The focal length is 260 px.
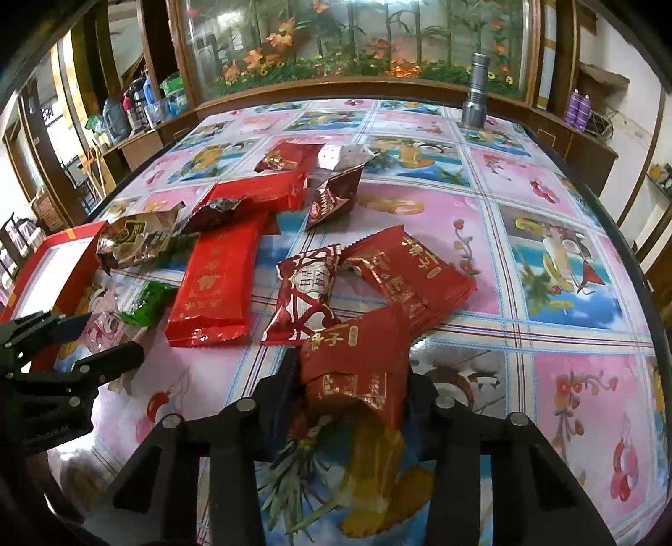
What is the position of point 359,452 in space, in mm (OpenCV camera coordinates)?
(8, 73, 99)

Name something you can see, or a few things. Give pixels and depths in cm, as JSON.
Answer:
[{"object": "metal torch", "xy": [474, 98], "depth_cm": 32.2}]

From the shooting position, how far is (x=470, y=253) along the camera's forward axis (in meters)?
0.168

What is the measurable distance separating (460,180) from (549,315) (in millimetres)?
165

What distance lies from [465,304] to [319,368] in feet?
0.325

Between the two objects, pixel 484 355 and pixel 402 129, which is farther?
pixel 402 129

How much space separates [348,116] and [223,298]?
0.413m

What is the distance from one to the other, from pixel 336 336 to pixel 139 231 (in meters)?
0.222

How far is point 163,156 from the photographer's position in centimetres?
39.9

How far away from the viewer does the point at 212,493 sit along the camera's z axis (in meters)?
0.040

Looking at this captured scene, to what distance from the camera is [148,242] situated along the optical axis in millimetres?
172

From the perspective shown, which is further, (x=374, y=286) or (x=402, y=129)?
(x=402, y=129)

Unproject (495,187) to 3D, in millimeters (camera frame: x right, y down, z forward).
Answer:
(162, -107, 223)

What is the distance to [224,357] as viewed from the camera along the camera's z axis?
132mm

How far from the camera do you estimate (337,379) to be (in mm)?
90

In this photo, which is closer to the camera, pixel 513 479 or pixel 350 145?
pixel 513 479

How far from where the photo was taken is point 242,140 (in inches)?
13.91

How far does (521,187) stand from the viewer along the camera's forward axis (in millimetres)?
228
